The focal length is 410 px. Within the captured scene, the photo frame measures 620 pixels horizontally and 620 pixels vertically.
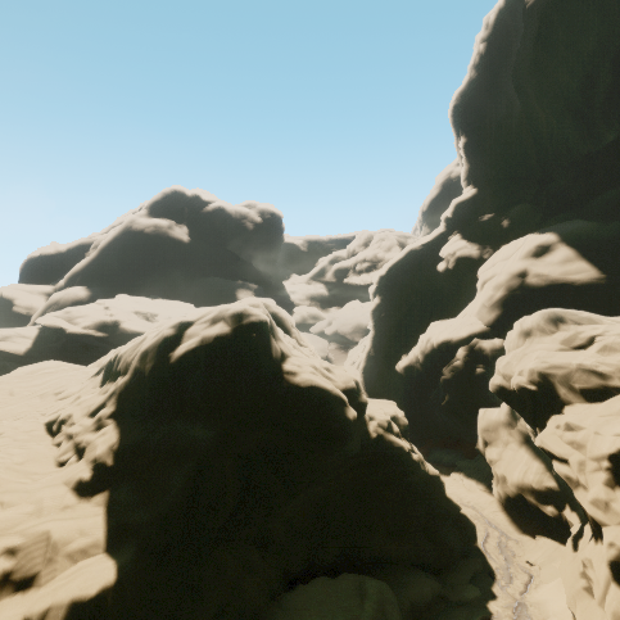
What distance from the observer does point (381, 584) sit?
43.9ft

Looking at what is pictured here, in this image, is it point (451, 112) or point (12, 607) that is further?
point (451, 112)

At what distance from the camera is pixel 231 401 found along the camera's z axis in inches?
445

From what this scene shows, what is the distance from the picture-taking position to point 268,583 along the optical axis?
1229 centimetres

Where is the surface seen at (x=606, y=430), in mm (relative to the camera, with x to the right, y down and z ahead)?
(10327, 4267, 14849)

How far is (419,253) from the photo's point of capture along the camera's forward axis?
4407cm

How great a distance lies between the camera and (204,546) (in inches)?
434

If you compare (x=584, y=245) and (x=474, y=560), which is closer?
(x=474, y=560)

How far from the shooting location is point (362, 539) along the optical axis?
16.0m

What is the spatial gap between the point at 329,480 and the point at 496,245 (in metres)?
29.9

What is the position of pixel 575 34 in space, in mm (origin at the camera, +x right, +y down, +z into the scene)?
(20748, -21595, 34413)

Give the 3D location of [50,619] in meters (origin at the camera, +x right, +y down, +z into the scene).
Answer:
(-5.06, 6.03, 7.50)

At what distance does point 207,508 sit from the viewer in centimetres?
1120

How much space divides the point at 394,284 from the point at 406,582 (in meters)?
33.1

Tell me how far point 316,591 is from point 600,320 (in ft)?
57.4

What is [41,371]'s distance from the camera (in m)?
21.9

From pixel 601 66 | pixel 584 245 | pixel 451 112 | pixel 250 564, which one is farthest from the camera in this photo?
pixel 451 112

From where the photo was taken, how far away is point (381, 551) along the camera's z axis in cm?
1591

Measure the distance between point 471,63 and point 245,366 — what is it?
45012 millimetres

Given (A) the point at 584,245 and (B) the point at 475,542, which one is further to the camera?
(A) the point at 584,245

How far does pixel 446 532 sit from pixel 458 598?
274 centimetres

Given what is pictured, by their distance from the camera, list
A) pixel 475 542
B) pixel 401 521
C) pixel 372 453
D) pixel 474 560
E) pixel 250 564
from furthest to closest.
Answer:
pixel 475 542 → pixel 474 560 → pixel 401 521 → pixel 372 453 → pixel 250 564

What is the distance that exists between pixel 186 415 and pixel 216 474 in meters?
1.86
